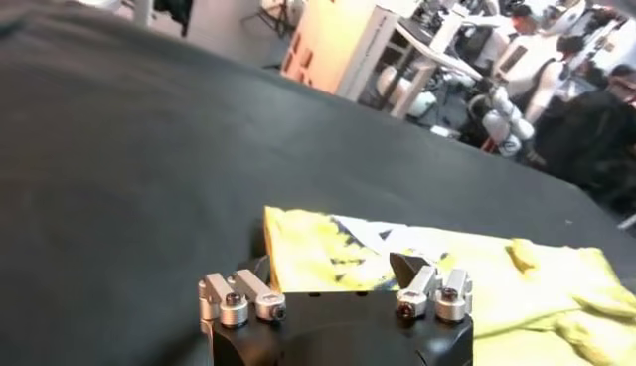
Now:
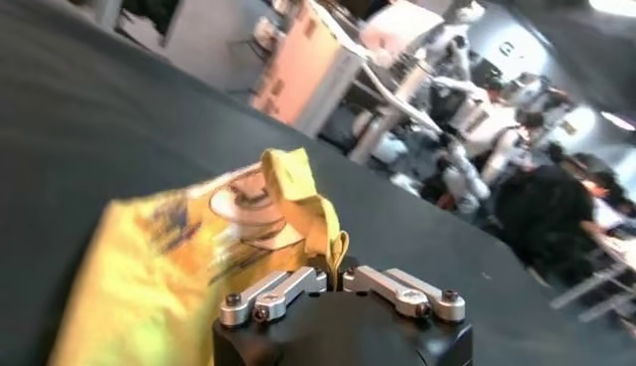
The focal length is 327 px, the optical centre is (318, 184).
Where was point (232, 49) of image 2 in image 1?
[245, 25]
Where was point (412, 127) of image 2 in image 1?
[444, 76]
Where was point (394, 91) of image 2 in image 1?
[428, 44]
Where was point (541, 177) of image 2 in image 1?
[586, 107]
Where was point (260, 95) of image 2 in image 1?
[288, 70]
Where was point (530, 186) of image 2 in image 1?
[572, 117]
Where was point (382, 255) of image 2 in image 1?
[477, 217]
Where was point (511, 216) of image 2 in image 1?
[553, 151]
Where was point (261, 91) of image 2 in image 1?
[288, 66]
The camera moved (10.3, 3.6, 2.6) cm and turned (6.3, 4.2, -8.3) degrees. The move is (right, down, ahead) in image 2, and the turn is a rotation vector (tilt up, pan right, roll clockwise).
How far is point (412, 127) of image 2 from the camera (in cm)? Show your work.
Match in image 1: (444, 76)
Lens distortion: small
Without the rotation = (444, 76) rotated by (-6.3, -4.2, 8.3) degrees = (425, 133)
Disparity in x = 425 − 412 = 13 px
Pixels from centre = 425 − 318 = 107 px
Depth = (focal length × move right − pixels from centre × move ahead) / disparity = (327 × 10.3 − 107 × 2.6) / 13 = (3368.1 − 278.2) / 13 = 3089.9 / 13 = 237.7 cm
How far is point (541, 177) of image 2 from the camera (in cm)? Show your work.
Match in image 1: (586, 107)
Lens distortion: small
Without the rotation = (586, 107) rotated by (-6.3, -4.2, 8.3) degrees = (550, 182)
Disparity in x = 550 − 541 = 9 px, too small to triangulate
Depth by eye ≈ 308.3 cm
